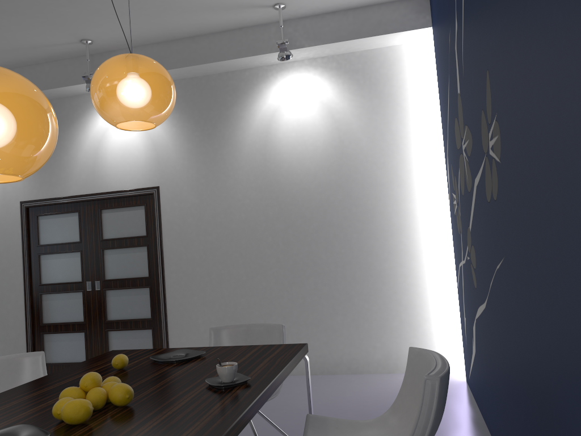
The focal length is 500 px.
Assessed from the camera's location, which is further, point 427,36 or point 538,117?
point 427,36

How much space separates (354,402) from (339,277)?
1.30 metres

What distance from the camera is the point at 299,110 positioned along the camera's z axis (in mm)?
5168

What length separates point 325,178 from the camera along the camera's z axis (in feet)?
16.7

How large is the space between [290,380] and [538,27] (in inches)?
161

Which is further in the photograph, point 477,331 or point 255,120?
point 255,120

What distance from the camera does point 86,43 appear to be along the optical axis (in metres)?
5.04

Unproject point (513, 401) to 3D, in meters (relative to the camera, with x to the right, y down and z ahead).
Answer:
(1.04, 0.86, 2.35)

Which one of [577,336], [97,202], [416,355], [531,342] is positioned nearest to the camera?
[577,336]

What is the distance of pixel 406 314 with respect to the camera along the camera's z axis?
4852 millimetres

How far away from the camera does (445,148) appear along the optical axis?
4.40 metres

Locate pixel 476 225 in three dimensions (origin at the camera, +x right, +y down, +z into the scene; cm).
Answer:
(111, 4, 301)

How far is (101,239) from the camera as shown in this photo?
221 inches

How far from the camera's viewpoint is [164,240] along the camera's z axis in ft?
17.8

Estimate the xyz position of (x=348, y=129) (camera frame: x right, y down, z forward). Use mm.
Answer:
(578, -886, 5050)

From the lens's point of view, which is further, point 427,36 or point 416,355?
point 427,36

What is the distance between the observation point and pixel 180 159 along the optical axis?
5434mm

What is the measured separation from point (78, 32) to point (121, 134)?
1.16 metres

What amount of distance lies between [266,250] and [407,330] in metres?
1.60

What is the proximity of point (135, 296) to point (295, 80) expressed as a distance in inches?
114

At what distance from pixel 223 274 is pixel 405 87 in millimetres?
2640

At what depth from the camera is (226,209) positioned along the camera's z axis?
17.4 feet

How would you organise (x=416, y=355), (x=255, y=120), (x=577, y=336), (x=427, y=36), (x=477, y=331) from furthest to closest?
1. (x=255, y=120)
2. (x=427, y=36)
3. (x=477, y=331)
4. (x=416, y=355)
5. (x=577, y=336)
